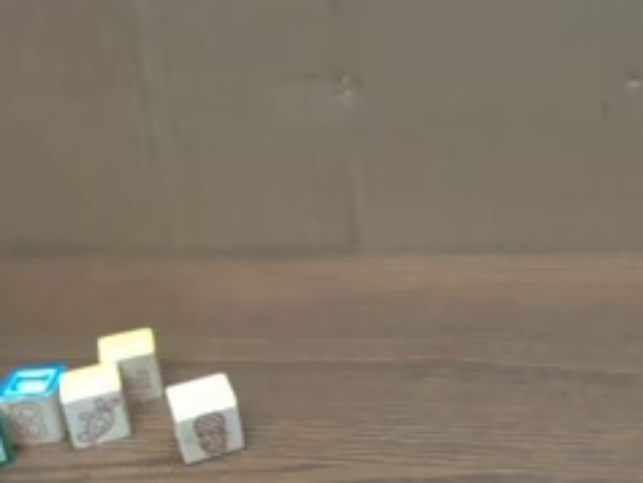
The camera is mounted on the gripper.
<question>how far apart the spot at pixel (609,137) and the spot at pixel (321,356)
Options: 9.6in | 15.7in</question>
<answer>9.6in</answer>
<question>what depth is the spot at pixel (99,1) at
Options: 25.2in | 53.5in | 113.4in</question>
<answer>25.2in</answer>
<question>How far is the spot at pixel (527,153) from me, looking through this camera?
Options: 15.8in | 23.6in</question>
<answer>23.6in</answer>
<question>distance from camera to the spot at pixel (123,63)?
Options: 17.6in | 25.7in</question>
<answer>25.7in</answer>
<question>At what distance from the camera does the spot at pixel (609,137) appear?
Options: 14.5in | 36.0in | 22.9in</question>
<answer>22.9in</answer>
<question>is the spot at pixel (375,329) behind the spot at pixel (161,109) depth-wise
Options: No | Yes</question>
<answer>No</answer>
